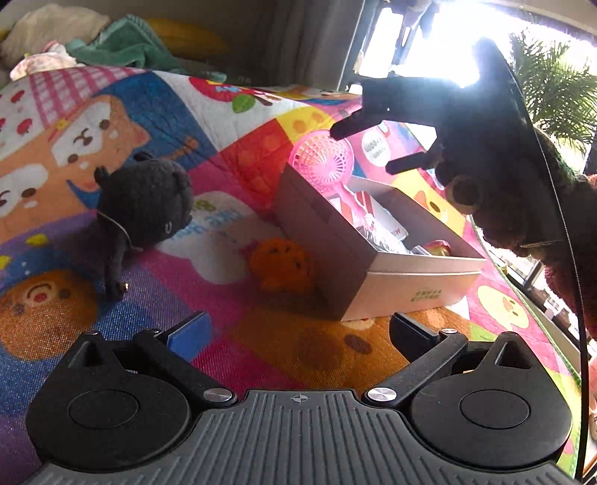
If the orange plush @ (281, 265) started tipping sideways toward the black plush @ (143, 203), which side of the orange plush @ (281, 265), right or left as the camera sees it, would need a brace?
left
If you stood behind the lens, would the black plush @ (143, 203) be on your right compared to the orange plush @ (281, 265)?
no
